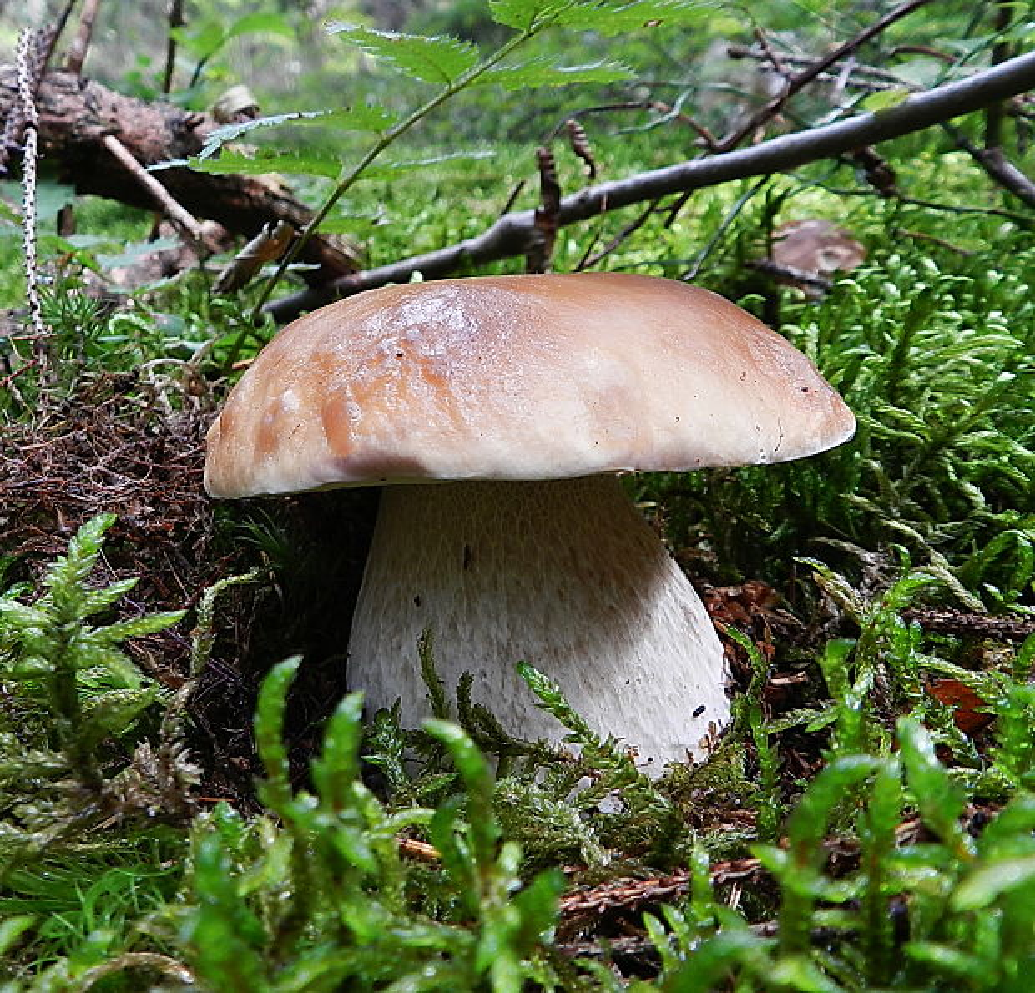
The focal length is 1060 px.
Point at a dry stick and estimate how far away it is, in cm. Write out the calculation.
Location: (29, 199)
Edges: (22, 32), (42, 373)
Apparent size = sqrt((42 - 22)^2 + (373 - 32)^2) = 342 px
Physical size ≈ 9.1 cm
Distance from the camera = focal length * physical size / apparent size = 1060 * 9.1 / 342 = 28.2 cm
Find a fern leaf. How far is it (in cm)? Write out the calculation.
Location: (299, 119)
Edges: (161, 164), (394, 114)
Apparent size = sqrt((394 - 161)^2 + (164 - 114)^2) = 238 px
Physical size ≈ 5.7 cm
Distance from the camera = focal length * physical size / apparent size = 1060 * 5.7 / 238 = 25.4 cm
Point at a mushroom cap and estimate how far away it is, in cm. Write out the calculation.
Location: (516, 388)
Edges: (221, 413), (817, 373)
Apparent size = sqrt((817 - 221)^2 + (413 - 373)^2) = 597 px
Physical size ≈ 10.6 cm
Distance from the camera = focal length * physical size / apparent size = 1060 * 10.6 / 597 = 18.8 cm
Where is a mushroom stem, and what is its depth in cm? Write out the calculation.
Location: (540, 613)
Edges: (369, 556), (723, 673)
Apparent size = sqrt((723 - 369)^2 + (673 - 556)^2) = 373 px
Physical size ≈ 7.9 cm
Distance from the camera = focal length * physical size / apparent size = 1060 * 7.9 / 373 = 22.5 cm
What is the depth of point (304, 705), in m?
0.234
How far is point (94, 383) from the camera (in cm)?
26.8
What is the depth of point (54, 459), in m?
0.248
